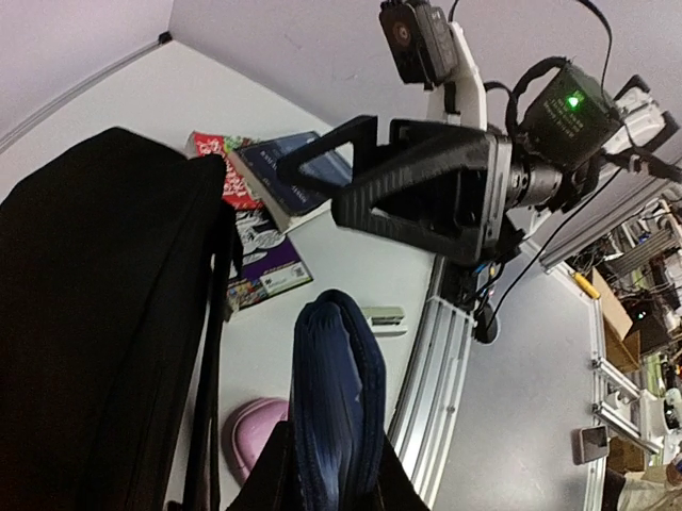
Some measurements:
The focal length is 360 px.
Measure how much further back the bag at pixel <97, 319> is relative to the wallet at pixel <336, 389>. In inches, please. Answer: 2.6 inches.
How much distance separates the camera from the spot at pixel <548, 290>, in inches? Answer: 29.4 inches.
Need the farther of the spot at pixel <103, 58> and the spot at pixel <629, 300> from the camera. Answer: The spot at pixel <629, 300>.
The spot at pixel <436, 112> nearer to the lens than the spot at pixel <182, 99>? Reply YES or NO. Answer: YES.
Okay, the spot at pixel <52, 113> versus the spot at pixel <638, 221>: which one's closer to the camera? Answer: The spot at pixel <52, 113>.
